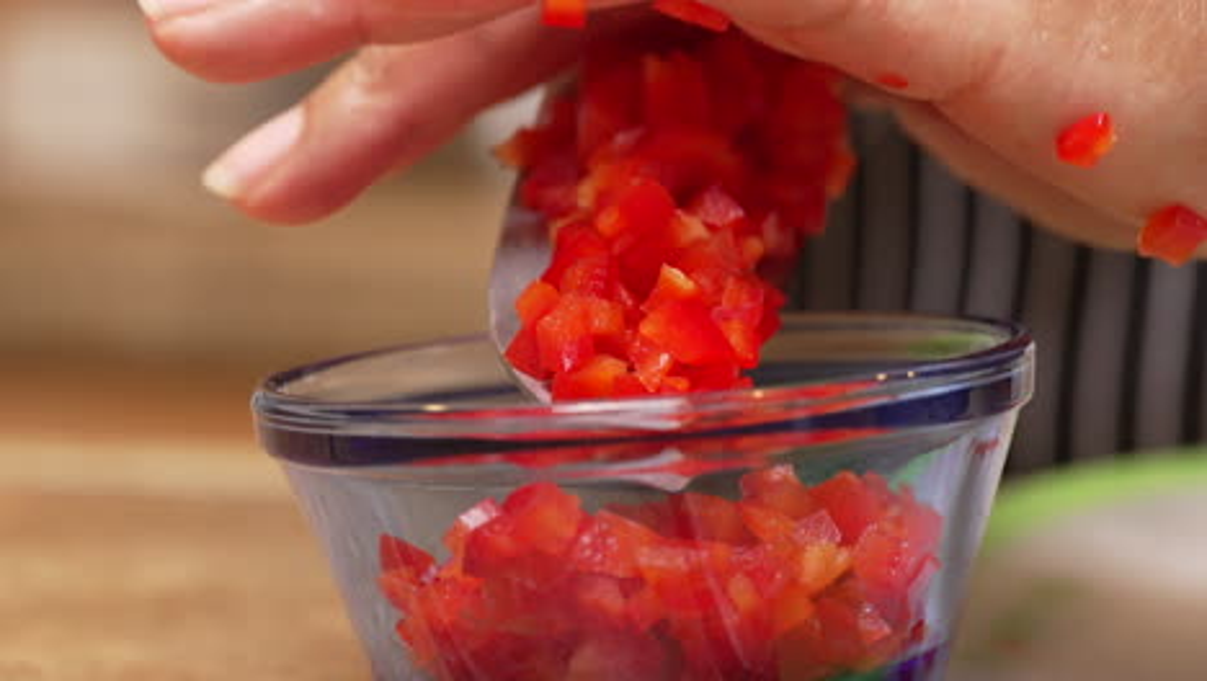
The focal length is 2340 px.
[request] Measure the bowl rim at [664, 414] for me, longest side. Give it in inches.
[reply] 4.1 inches
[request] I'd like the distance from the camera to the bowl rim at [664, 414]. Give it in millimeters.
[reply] 308 millimeters
